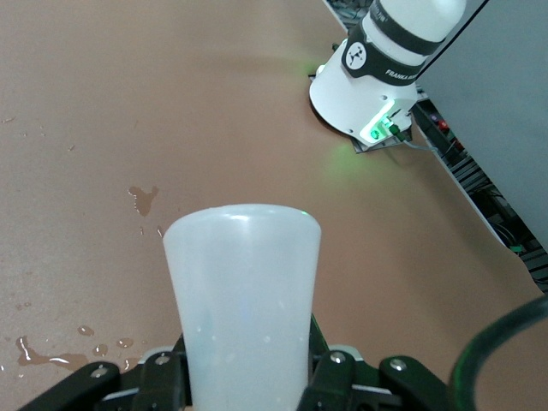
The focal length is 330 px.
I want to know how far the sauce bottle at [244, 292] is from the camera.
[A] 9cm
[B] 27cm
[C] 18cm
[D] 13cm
[D] 13cm
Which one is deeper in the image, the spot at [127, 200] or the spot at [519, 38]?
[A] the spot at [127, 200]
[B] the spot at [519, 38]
[B] the spot at [519, 38]
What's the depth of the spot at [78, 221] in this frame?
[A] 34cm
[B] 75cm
[A] 34cm
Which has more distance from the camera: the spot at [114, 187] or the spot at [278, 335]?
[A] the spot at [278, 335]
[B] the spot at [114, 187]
[B] the spot at [114, 187]
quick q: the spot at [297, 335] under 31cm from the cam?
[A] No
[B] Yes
[B] Yes
